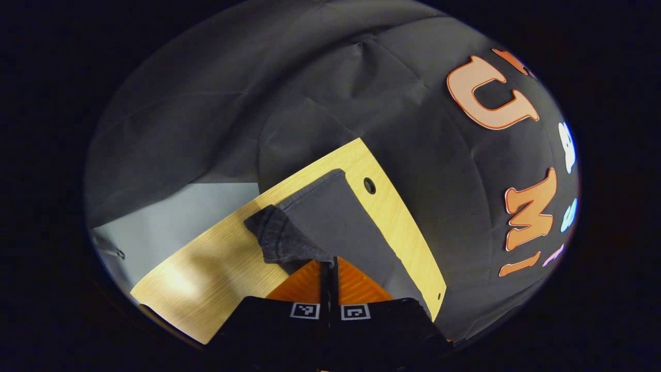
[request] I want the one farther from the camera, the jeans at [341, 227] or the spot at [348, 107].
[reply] spot at [348, 107]
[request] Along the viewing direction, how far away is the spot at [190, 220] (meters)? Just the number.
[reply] 0.614
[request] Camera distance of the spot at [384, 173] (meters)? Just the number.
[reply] 0.609
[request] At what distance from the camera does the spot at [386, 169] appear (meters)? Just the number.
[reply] 0.609
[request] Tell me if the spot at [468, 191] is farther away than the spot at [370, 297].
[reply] yes
